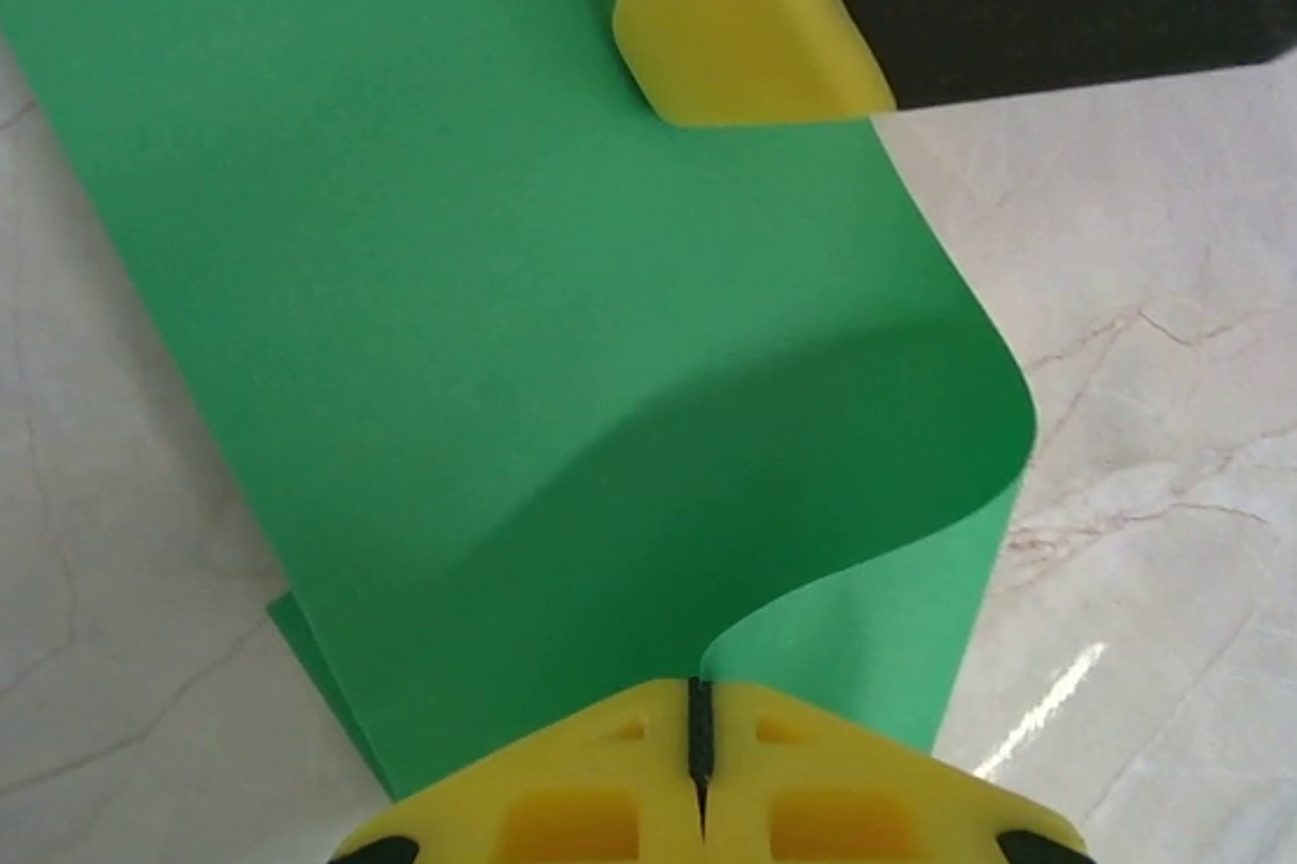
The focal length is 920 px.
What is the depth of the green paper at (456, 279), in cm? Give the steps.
Physical size ≈ 7.8 cm
Edges: (200, 402), (768, 132)
Size in pixels = sqrt((768 - 200)^2 + (402 - 132)^2) = 629 px
Distance = focal length * physical size / size in pixels = 920 * 7.8 / 629 = 11.4 cm
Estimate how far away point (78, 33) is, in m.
0.088
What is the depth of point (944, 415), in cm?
13.5
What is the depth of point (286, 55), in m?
0.096
